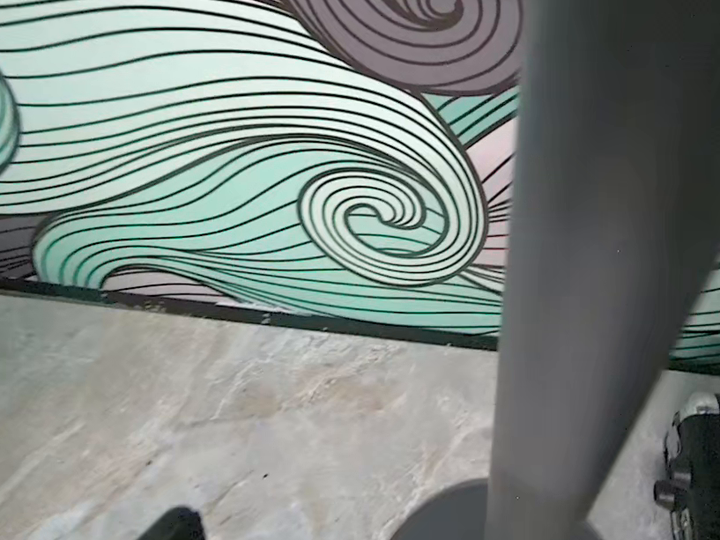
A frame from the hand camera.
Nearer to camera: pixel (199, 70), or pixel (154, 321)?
pixel (199, 70)
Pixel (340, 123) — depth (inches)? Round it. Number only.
12
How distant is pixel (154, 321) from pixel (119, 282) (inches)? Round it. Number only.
2
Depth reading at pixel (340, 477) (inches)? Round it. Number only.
14
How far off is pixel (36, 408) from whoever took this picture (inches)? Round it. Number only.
16
